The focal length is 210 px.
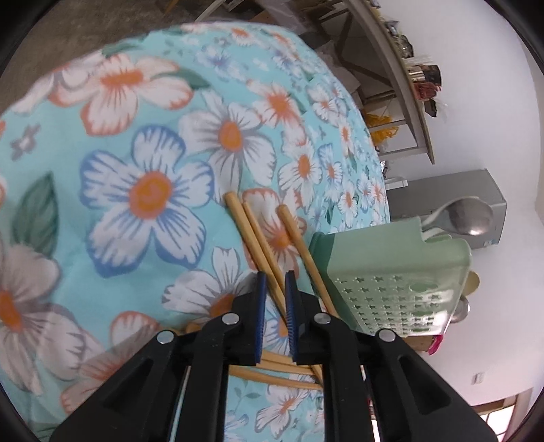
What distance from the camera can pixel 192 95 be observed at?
8.2 centimetres

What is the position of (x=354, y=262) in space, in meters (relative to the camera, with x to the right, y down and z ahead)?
(0.065, 0.027, 0.156)

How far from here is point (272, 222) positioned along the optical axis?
0.130 m

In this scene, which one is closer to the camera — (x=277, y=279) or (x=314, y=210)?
(x=277, y=279)

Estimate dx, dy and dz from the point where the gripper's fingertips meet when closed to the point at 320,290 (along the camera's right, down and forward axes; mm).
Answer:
(41, 16, 36)

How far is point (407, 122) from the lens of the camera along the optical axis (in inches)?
34.45

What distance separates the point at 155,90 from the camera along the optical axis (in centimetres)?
7.0

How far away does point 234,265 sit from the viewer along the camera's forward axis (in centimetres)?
10.6

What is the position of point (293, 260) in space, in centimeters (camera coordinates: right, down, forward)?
(1.5, 2.2, 14.6)

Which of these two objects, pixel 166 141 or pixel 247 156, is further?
pixel 247 156

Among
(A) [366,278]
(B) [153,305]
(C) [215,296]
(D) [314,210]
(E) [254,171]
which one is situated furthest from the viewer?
(D) [314,210]

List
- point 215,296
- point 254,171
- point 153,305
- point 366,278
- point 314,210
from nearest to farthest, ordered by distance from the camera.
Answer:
point 153,305, point 215,296, point 254,171, point 366,278, point 314,210

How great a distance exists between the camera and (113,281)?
6.1 centimetres

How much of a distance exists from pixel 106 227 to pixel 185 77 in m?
0.082

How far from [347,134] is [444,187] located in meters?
2.072

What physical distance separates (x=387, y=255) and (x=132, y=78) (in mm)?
196

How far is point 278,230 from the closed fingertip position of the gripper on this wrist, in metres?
0.035

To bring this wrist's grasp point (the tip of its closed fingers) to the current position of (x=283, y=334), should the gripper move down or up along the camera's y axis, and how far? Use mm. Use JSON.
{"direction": "down", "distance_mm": 37}

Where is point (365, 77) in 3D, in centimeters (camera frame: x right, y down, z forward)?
(73.5, -120.0, 120.6)

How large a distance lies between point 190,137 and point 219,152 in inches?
0.68

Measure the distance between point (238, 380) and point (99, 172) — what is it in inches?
5.08

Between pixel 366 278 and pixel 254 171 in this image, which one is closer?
pixel 254 171

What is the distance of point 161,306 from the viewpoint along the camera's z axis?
0.076 meters

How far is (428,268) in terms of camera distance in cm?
11.5

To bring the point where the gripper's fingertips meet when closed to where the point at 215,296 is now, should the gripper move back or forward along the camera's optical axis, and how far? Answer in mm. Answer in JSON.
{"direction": "back", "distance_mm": 36}

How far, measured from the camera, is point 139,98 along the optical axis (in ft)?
0.215

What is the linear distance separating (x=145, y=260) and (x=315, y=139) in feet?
0.567
